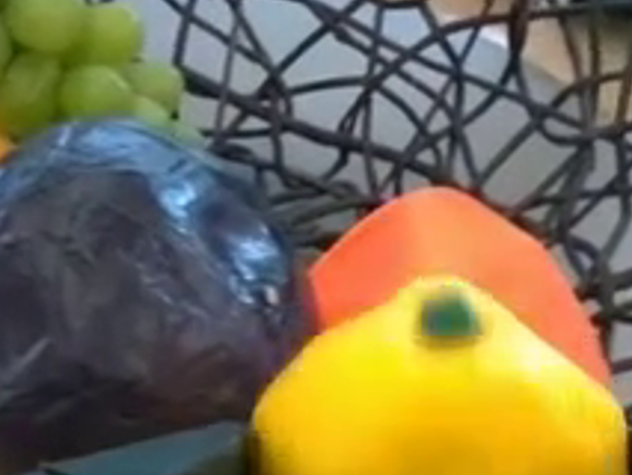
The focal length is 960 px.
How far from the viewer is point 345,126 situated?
1.051 feet

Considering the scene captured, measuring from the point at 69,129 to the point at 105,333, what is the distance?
0.035m

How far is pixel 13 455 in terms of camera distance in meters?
0.132

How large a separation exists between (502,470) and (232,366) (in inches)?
2.00

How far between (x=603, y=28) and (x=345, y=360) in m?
0.333

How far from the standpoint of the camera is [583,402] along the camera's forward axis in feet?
0.350

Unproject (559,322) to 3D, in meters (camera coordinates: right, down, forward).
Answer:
(0.053, 0.019, 0.207)

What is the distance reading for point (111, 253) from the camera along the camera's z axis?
5.35 inches

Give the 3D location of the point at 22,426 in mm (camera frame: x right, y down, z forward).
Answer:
(-40, 26, 131)

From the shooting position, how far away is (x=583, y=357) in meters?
0.204

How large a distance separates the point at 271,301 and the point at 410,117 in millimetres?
176

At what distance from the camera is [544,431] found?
0.102m

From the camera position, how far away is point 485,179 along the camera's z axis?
0.940ft

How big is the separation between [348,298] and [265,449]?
0.277 feet

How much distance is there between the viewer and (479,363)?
105 mm

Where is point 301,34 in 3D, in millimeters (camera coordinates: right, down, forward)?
(-5, -71, 344)

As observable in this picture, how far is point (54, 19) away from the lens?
246 millimetres
